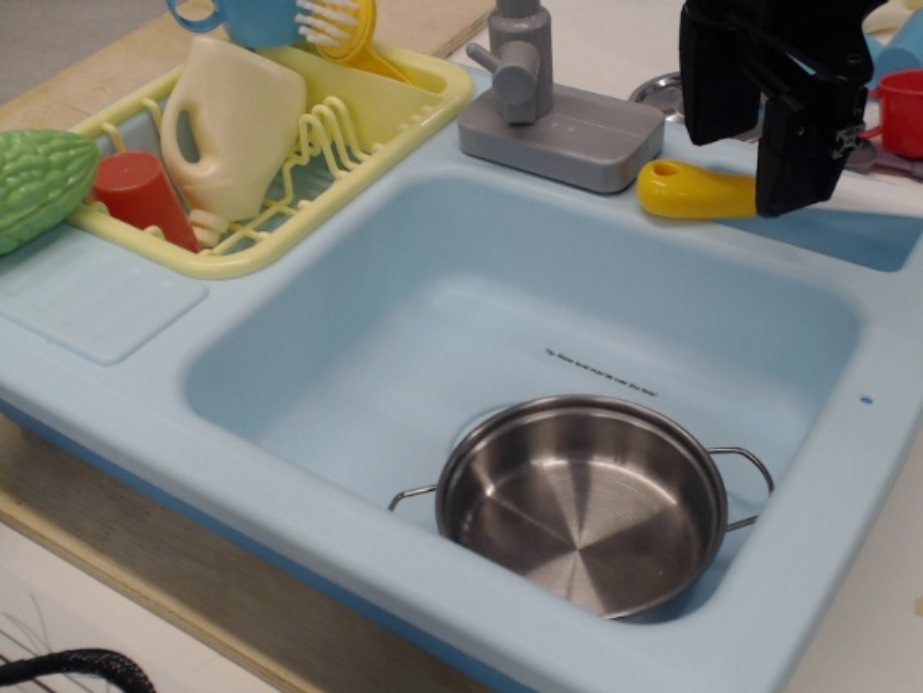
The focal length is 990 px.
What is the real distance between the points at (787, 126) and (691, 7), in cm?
7.2
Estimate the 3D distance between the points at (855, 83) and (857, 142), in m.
0.023
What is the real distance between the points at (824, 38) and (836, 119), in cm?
2.5
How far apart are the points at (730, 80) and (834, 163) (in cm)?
5.8
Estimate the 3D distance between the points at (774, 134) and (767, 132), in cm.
0.4
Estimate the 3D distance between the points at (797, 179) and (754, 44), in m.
0.048
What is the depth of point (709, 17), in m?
0.349
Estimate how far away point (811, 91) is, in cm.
30.4
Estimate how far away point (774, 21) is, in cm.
30.8
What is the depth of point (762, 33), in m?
0.310
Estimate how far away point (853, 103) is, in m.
0.297
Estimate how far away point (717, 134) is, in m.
0.382
